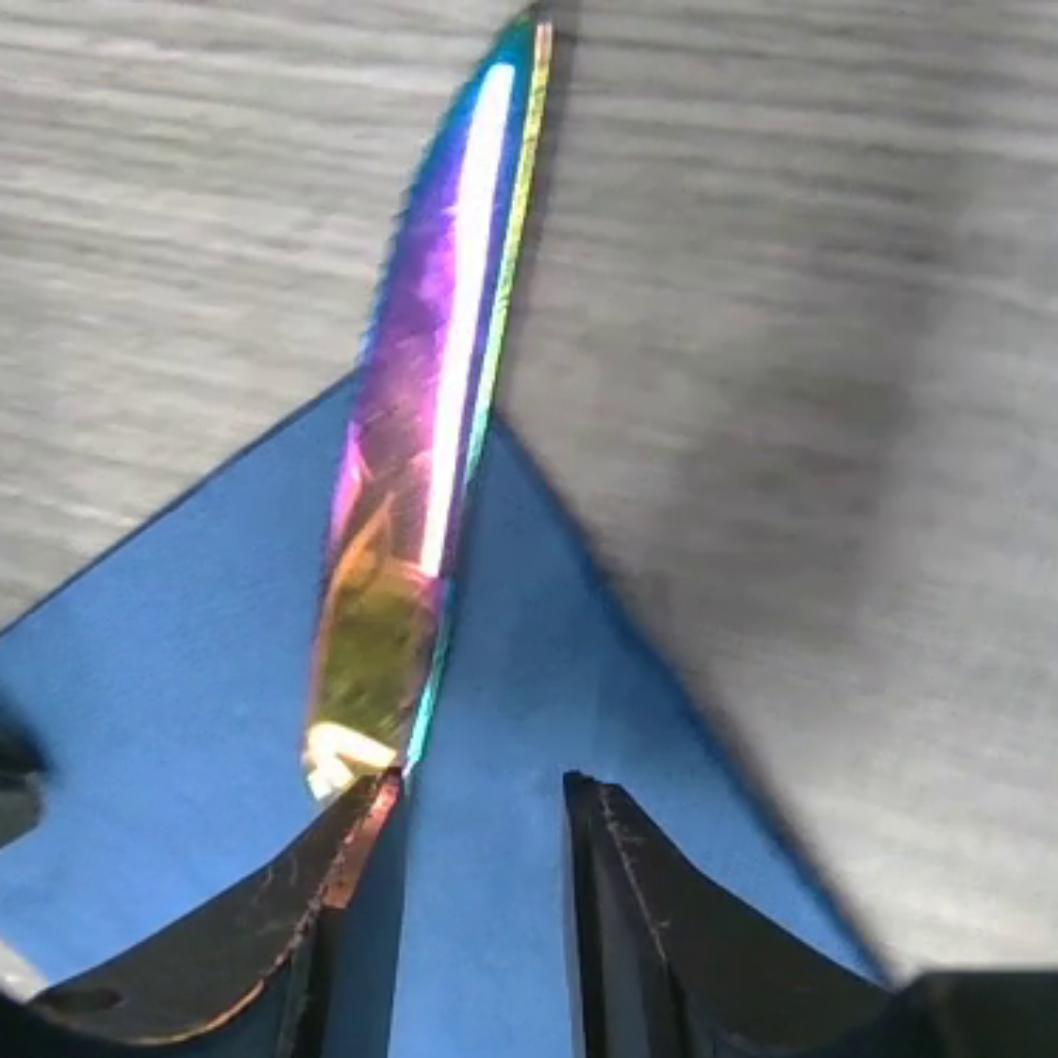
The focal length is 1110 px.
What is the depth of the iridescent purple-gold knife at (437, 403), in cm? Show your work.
Actual span ≈ 1.7 cm
Edge pixels: (355, 388), (488, 413)
Span in pixels = √((488 − 355)² + (413 − 388)²) = 135 px
Distance = focal length × actual span / span in pixels = 1110 × 1.7 / 135 = 14.0 cm
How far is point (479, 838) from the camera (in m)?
0.18
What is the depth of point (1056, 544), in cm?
11.9
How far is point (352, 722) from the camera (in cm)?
16.9
